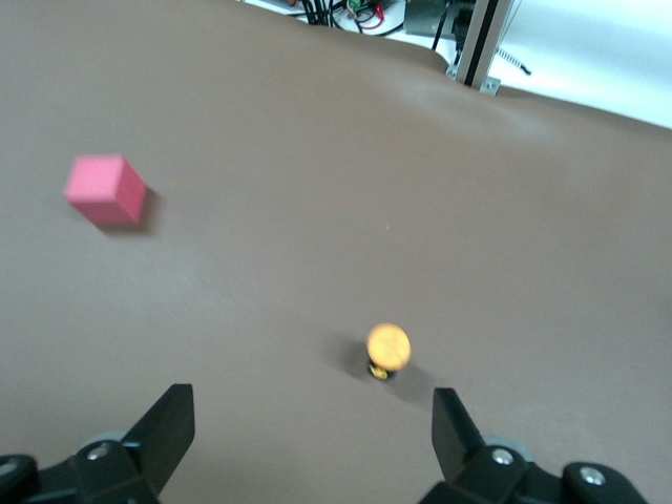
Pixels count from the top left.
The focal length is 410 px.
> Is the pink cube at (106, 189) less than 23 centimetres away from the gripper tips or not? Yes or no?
No.
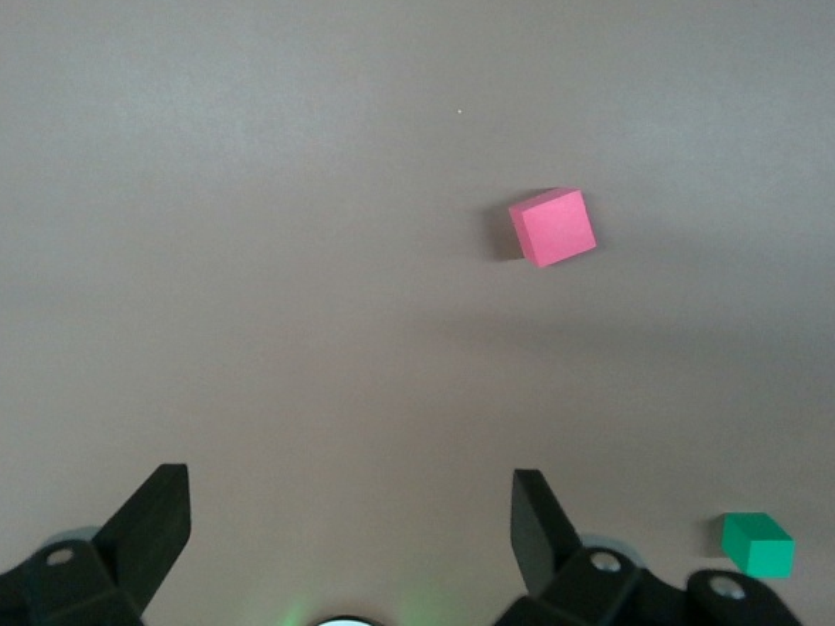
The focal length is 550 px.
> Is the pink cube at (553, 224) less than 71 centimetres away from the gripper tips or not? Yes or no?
Yes.
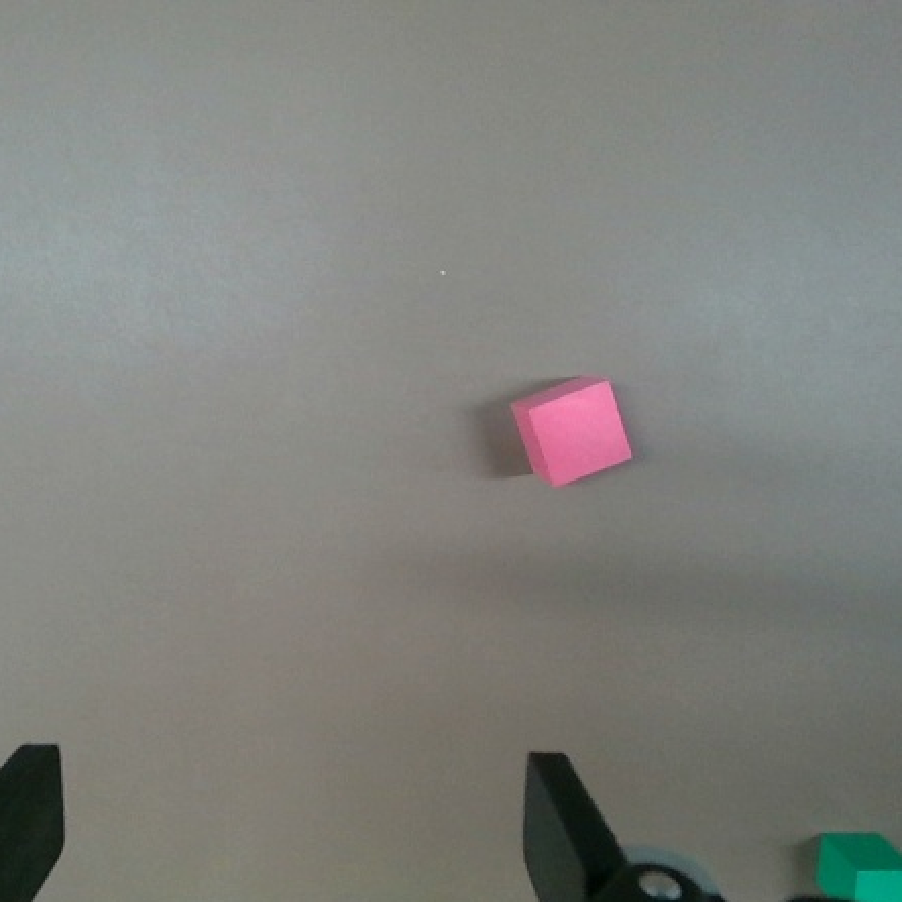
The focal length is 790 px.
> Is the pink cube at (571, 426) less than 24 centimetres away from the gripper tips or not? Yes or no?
No.
